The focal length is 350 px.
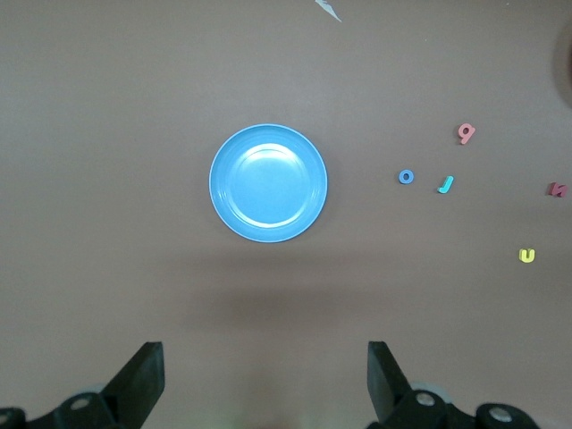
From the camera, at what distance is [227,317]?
0.631 metres

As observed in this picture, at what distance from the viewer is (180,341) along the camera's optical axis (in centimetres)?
63.7

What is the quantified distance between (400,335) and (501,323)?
0.190 metres

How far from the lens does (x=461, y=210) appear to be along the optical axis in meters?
0.611

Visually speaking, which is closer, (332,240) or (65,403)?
(65,403)

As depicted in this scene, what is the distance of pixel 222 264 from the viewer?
2.027 ft

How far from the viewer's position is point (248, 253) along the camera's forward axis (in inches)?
24.26

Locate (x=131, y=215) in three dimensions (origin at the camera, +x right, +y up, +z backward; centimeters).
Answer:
(-27.5, 0.4, -60.4)

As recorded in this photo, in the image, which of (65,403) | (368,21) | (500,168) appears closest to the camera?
(65,403)

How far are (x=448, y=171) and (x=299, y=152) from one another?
0.262 m

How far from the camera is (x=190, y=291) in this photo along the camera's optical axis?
624mm

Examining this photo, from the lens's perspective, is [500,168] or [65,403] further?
[500,168]

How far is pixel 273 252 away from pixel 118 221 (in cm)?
27.9

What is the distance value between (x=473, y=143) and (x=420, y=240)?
0.191 meters

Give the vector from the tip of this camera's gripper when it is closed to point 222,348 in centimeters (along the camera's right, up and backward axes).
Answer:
(-11.3, -17.8, -47.5)

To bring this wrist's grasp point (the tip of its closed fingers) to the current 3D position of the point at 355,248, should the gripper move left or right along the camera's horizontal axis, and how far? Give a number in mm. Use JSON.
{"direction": "right", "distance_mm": 129}

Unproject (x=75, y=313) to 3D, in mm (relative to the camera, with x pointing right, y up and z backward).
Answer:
(-390, -173, -628)

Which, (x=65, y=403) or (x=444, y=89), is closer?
(x=65, y=403)

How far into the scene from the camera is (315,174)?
23.06 inches

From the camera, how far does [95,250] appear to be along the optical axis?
612mm

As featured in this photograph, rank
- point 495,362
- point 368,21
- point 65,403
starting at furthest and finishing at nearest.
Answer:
point 495,362 → point 368,21 → point 65,403

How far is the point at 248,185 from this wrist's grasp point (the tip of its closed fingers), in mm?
449

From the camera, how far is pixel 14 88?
0.572m

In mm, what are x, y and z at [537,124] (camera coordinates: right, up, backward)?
(429, 162, -592)

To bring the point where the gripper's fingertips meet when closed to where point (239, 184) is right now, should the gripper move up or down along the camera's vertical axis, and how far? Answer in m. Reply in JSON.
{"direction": "up", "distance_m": 0.120}

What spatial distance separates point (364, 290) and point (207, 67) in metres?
0.470

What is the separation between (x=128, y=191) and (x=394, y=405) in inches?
23.11
